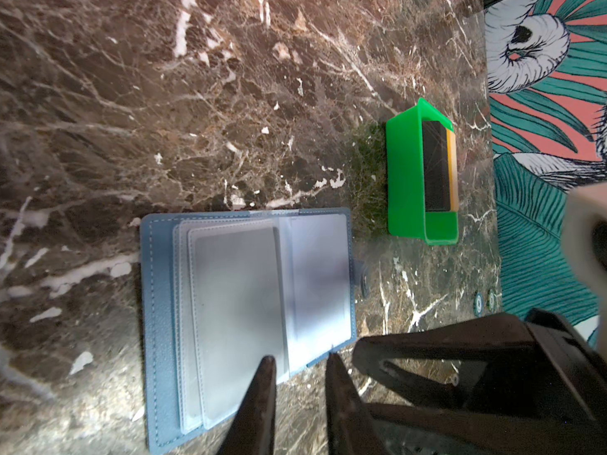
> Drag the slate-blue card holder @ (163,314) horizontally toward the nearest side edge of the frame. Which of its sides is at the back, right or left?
right
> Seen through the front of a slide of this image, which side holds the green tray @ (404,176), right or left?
right
